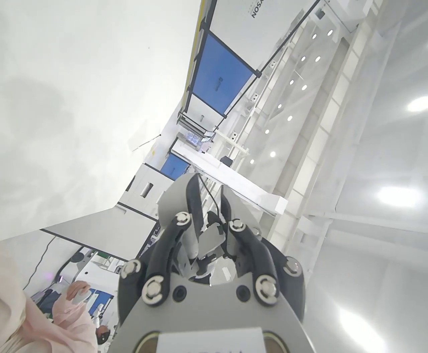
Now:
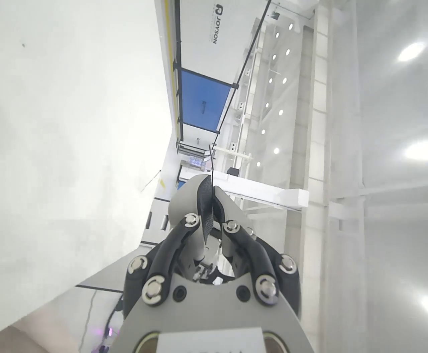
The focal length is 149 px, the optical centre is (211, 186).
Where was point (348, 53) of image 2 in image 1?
[371, 83]
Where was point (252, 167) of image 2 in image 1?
[245, 162]
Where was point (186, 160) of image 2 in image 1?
[183, 134]
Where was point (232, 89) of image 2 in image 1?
[253, 75]
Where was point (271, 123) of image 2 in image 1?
[277, 125]
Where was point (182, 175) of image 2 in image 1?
[175, 148]
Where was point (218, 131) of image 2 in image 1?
[225, 115]
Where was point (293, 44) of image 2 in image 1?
[325, 53]
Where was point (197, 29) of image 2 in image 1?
out of view
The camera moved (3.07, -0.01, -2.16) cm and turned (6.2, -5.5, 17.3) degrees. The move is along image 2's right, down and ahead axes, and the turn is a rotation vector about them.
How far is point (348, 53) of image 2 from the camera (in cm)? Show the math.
Match in image 1: (371, 83)
Lens distortion: too large to triangulate
Estimated depth ~ 356.6 cm
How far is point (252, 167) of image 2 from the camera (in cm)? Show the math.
Match in image 1: (245, 162)
Lens distortion: small
Corrected for the turn = (245, 162) rotated by (-6.2, 5.5, -17.3) degrees = (253, 166)
Shift in x = 253 - 252 = 1 px, too small to triangulate
Estimated depth ~ 599.8 cm
